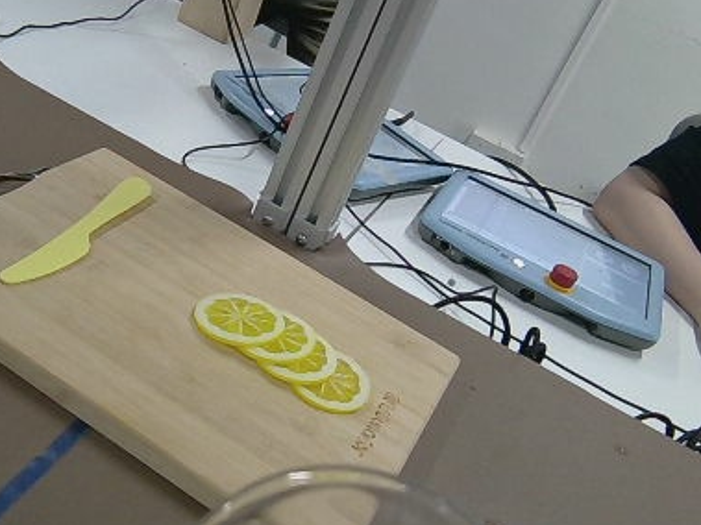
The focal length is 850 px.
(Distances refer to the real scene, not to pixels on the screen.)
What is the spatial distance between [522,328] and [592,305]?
9.7 cm

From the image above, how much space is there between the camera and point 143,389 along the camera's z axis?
47.4cm

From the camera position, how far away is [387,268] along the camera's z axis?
0.945 metres

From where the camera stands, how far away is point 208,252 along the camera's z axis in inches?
24.09

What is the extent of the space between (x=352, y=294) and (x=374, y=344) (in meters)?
0.055

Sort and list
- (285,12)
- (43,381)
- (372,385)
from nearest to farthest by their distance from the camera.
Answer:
(43,381) → (372,385) → (285,12)

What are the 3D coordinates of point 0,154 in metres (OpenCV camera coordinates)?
(-0.273, -0.085, 0.644)

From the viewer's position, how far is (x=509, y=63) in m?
2.515

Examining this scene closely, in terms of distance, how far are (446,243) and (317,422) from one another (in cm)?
53.2

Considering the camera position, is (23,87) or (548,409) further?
(23,87)

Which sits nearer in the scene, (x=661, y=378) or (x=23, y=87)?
(x=23, y=87)

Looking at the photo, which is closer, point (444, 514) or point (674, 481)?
point (444, 514)

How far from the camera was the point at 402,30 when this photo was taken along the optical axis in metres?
0.604

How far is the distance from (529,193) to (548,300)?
28.6cm

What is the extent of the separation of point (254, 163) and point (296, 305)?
0.455m

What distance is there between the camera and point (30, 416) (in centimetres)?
44.8

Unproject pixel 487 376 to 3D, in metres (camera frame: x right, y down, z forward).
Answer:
(0.101, 0.085, 0.656)

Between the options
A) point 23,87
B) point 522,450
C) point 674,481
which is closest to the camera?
point 522,450

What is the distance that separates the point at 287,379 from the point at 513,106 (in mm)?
2166

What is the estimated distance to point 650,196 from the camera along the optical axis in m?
1.254

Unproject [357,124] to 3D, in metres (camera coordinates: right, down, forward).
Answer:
(0.005, -0.103, 0.640)

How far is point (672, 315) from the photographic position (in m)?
1.126

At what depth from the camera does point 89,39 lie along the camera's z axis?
1152mm
